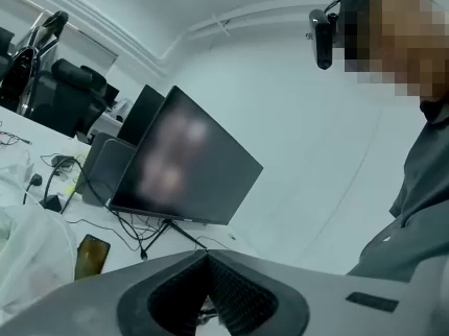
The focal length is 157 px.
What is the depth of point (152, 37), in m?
2.286
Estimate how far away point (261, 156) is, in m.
1.200
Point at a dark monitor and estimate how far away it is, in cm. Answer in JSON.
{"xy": [186, 158], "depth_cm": 46.4}
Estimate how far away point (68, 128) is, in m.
1.119
